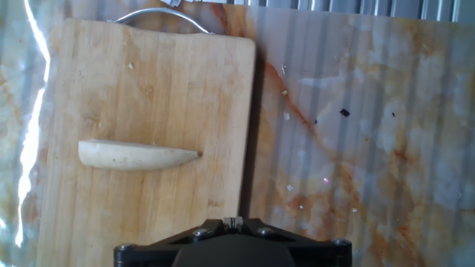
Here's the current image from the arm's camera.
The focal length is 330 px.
The actual length of the radish is close to 0.12 m.
A straight line from the board near (148,81) to the radish near (137,155) would be 0.09 m long.
Width-wise, the radish comes in at 0.03 m.
